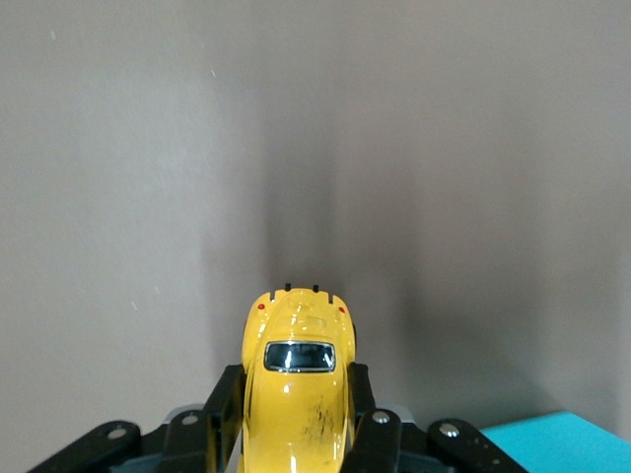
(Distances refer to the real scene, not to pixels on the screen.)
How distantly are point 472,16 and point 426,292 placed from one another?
208 millimetres

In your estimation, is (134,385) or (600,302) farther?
(600,302)

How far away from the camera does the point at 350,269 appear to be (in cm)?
27.8

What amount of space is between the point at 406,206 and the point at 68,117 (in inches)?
9.13

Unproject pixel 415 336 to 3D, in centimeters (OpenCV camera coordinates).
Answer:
(7.4, 7.3, 29.2)

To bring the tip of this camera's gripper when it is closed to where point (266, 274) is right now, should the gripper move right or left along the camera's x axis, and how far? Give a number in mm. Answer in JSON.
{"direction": "left", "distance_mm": 26}

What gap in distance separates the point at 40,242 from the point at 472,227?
0.299 metres

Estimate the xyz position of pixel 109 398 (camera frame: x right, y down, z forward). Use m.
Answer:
(-0.141, 0.106, 0.255)

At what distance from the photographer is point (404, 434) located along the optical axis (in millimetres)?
117

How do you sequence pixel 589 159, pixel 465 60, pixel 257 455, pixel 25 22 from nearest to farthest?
pixel 257 455
pixel 25 22
pixel 465 60
pixel 589 159

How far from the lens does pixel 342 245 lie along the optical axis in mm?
275

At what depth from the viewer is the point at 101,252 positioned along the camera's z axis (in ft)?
0.809

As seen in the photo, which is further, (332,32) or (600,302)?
(600,302)

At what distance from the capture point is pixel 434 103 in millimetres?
280

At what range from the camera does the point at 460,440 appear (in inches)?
4.03

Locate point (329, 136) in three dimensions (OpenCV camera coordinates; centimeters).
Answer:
(0.8, -7.3, 26.7)

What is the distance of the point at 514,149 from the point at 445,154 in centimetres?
5.8

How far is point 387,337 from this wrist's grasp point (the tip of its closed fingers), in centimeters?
13.9

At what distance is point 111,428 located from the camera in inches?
4.24

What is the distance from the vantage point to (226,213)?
259mm

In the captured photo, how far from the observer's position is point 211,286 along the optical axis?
0.261 metres

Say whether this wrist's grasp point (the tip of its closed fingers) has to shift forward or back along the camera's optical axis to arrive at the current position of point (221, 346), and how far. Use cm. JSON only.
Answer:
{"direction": "forward", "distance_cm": 10.1}

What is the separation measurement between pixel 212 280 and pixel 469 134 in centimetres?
21.6

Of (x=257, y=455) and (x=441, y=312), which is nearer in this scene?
(x=257, y=455)

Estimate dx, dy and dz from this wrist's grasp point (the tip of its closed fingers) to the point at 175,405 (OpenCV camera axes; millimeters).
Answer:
(-89, 52, 99)

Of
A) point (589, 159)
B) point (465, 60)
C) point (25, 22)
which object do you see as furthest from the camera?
point (589, 159)

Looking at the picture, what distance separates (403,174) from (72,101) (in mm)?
224
